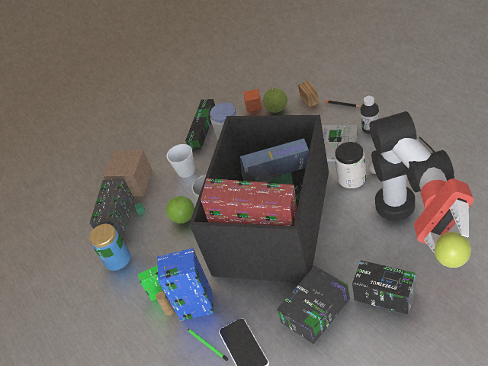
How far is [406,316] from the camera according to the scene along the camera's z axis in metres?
1.383

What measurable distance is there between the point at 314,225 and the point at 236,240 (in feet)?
0.758

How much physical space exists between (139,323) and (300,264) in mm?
437

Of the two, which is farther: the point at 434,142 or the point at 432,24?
the point at 432,24

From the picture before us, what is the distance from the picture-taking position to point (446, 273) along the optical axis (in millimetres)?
1435

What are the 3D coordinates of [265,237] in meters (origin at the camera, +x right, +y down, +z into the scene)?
(0.050, 0.126, 1.386)

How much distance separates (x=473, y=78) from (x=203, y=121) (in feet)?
2.817

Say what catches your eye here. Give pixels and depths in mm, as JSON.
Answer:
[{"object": "jar", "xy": [110, 247], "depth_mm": 1578}, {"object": "phone", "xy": [242, 345], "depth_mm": 1410}]

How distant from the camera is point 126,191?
1.770 meters

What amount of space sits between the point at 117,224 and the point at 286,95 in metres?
0.680

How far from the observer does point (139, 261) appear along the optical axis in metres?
1.658

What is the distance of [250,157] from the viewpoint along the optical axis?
149.6 centimetres

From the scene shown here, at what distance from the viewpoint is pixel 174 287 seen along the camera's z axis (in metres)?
1.395

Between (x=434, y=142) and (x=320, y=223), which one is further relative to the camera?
(x=434, y=142)

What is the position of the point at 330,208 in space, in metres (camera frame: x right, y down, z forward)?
(0.237, 0.070, 1.642)

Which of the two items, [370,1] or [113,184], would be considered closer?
[113,184]

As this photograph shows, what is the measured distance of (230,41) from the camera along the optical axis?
90.27 inches

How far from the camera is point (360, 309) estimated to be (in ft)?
4.655
